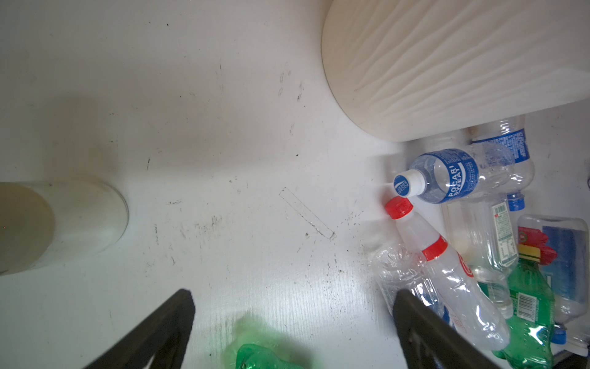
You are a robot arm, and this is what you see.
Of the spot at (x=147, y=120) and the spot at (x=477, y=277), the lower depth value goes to the spot at (x=147, y=120).
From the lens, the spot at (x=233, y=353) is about 8.7 inches away.
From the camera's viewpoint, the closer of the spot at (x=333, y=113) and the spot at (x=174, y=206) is the spot at (x=174, y=206).
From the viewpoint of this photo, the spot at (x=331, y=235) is 10.2 inches away.
